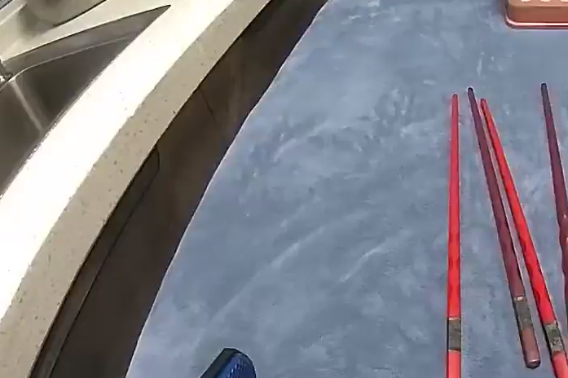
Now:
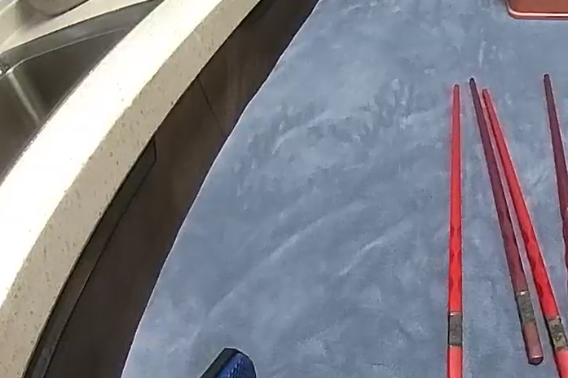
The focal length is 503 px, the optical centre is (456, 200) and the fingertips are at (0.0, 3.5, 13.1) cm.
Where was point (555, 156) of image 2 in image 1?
[552, 164]
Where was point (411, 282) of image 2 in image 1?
[412, 288]
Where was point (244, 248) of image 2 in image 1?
[246, 254]
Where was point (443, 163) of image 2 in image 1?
[443, 171]
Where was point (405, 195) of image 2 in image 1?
[405, 203]
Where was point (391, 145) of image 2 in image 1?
[391, 154]
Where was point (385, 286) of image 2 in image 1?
[386, 292]
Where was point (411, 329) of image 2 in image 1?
[411, 334]
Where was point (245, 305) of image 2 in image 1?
[248, 310]
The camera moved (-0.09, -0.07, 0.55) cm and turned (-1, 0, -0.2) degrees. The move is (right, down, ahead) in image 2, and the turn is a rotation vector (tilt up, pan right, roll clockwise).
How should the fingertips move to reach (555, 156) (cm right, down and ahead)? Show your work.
In image 1: (552, 164)
Lens distortion: small
Corrected for the turn = (552, 164) rotated by (1, 0, 0.2) degrees = (552, 156)
Disparity in x = 552 - 555 = -3 px, too small to triangulate
Estimated depth ~ 33.1 cm
Right of the camera ~ 6.7 cm
Down from the camera ~ -3.0 cm
From the fingertips = (right, down, depth) - fingertips = (6.7, -3.0, 33.1) - (0.0, 3.5, 13.1) = (6.7, -6.5, 20.0) cm
Between the fingers? no
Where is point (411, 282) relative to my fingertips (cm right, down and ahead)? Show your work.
In image 1: (412, 288)
Lens distortion: small
Corrected for the turn = (412, 288) rotated by (1, 0, 0.2) degrees = (412, 279)
Disparity in y = 279 - 282 = -3 px, too small to triangulate
Estimated depth ~ 28.0 cm
Right of the camera = (x - centre x) * depth / focal length = (411 - 456) * 28.0 / 503 = -2.5 cm
Down from the camera = (y - centre y) * depth / focal length = (282 - 200) * 28.0 / 503 = 4.6 cm
From the fingertips = (right, down, depth) - fingertips = (-2.5, 4.6, 28.0) - (0.0, 3.5, 13.1) = (-2.5, 1.1, 14.9) cm
Between the fingers? no
